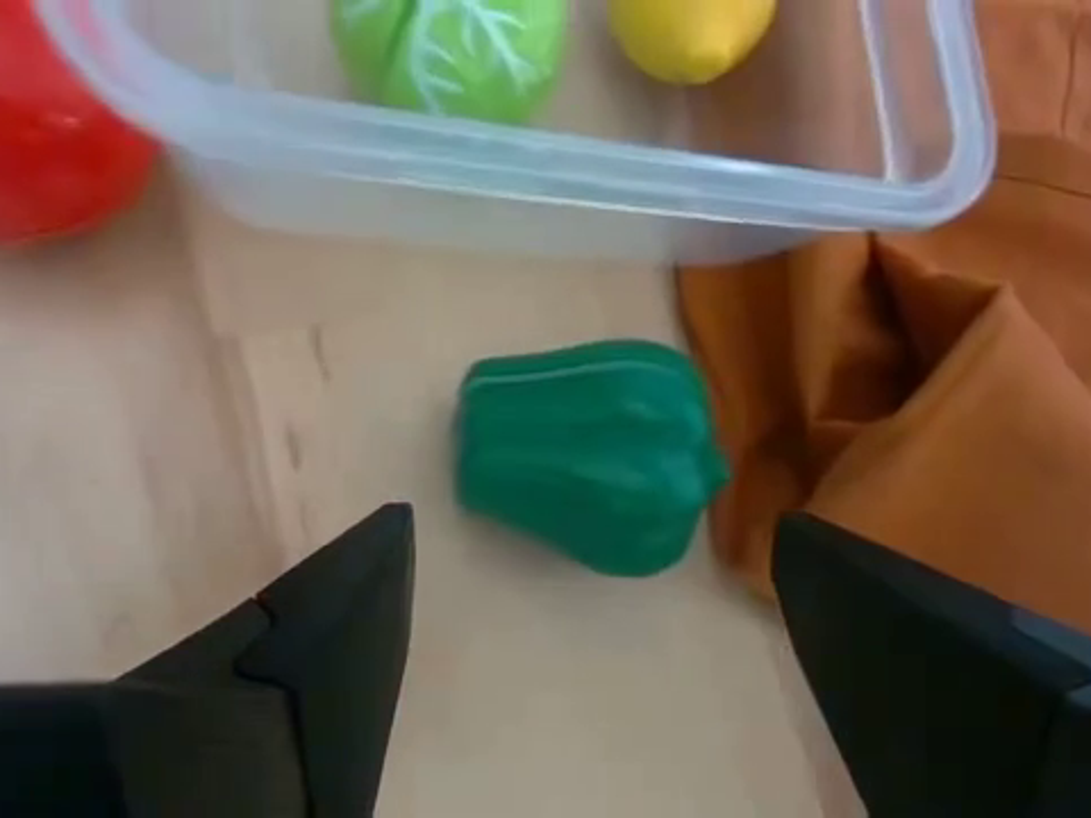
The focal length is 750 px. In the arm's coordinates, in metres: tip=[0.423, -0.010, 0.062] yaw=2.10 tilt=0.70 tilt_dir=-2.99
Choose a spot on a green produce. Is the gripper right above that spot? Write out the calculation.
Green produce: pixel (587, 464)
Spot straight below the gripper: (485, 572)
Error right in the picture ≈ 0.010 m
Error up in the picture ≈ 0.017 m
Picture right, in the arm's axes = (cos(yaw), sin(yaw)) = (cos(2.10), sin(2.10)) = (-0.505, 0.863)
Picture up, in the arm's axes = (-sin(yaw), cos(yaw)) = (-0.863, -0.505)
Move = error right × picture right + error up × picture up = 0.010 × (-0.505, 0.863) + 0.017 × (-0.863, -0.505) = (-0.020, 0.000) m
Target = tip + move = (0.423, -0.010) + (-0.020, 0.000) = (0.403, -0.010) m
Length of the move = √((-0.020)² + 0.000²) = 0.02000 m
Lined up (within 0.02 m)? 0.02000 ≥ 0.02, so no
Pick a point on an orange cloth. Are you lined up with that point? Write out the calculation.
Orange cloth: pixel (942, 364)
Spot straight below the gripper: (485, 572)
Error right in the picture ≈ 0.078 m
Error up in the picture ≈ 0.038 m
Picture right, in the arm's axes = (cos(yaw), sin(yaw)) = (cos(2.10), sin(2.10)) = (-0.505, 0.863)
Picture up, in the arm's axes = (-sin(yaw), cos(yaw)) = (-0.863, -0.505)
Move = error right × picture right + error up × picture up = 0.078 × (-0.505, 0.863) + 0.038 × (-0.863, -0.505) = (-0.072, 0.048) m
Target = tip + move = (0.423, -0.010) + (-0.072, 0.048) = (0.351, 0.038) m
Length of the move = √((-0.072)² + 0.048²) = 0.087 m
Lined up (within 0.02 m)? 0.087 ≥ 0.02, so no
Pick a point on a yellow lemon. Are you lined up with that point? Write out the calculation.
Yellow lemon: pixel (689, 37)
Spot straight below the gripper: (485, 572)
Error right in the picture ≈ 0.039 m
Error up in the picture ≈ 0.124 m
Picture right, in the arm's axes = (cos(yaw), sin(yaw)) = (cos(2.10), sin(2.10)) = (-0.505, 0.863)
Picture up, in the arm's axes = (-sin(yaw), cos(yaw)) = (-0.863, -0.505)
Move = error right × picture right + error up × picture up = 0.039 × (-0.505, 0.863) + 0.124 × (-0.863, -0.505) = (-0.127, -0.029) m
Target = tip + move = (0.423, -0.010) + (-0.127, -0.029) = (0.296, -0.039) m
Length of the move = √((-0.127)² + (-0.029)²) = 0.130 m
Lined up (within 0.02 m)? 0.130 ≥ 0.02, so no
